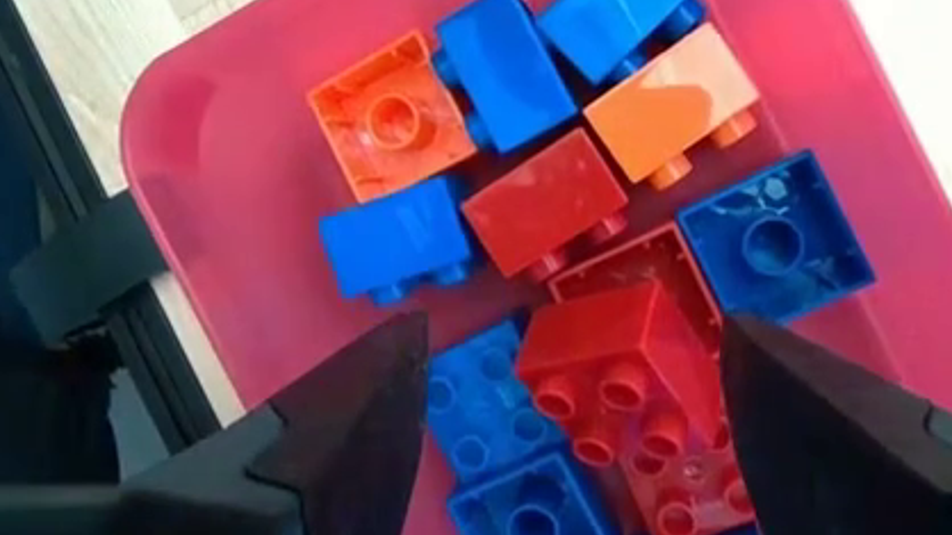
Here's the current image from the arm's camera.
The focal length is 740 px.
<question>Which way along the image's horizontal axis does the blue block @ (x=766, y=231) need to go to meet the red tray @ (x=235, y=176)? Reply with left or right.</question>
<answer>left</answer>
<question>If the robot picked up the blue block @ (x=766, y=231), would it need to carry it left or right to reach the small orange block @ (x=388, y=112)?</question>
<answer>left</answer>
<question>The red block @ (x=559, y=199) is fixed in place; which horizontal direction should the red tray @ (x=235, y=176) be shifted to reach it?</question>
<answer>right</answer>
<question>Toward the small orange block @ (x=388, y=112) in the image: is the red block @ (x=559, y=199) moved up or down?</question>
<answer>up</answer>
